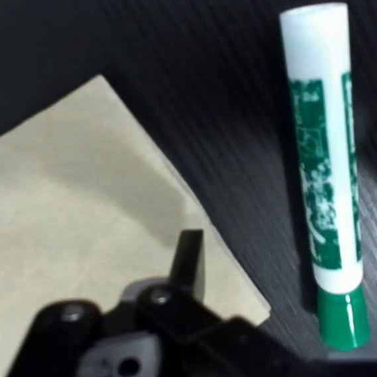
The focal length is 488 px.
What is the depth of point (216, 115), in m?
0.15
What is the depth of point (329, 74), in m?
0.14
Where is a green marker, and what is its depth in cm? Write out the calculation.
Position in the image: (325, 173)
Edge pixels: (301, 179), (356, 175)
Size in the image = √((356 - 301)² + (179 - 175)²) = 55 px
True size ≈ 1.7 cm
Depth = focal length · true size / size in the image = 488 · 1.7 / 55 = 15.1 cm
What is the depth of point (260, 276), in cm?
18.0
